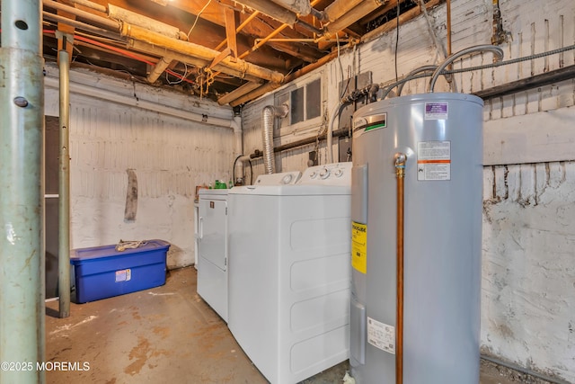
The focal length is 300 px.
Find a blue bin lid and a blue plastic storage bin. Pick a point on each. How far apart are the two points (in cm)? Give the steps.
Blue bin lid: at (113, 252), depth ≈ 261.1 cm
Blue plastic storage bin: at (118, 270), depth ≈ 259.1 cm
Gap across the image ≈ 16.1 cm
Depth gap = 261.1 − 259.1 = 2.0 cm
Straight-line distance = √(gap across the image² + depth gap²) = √(16.1² + 2.0²) = 16.2 cm
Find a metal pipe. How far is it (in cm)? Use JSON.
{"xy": [63, 186], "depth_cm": 223.9}
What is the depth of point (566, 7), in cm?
154.1
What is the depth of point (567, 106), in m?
1.52
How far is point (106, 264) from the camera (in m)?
2.53
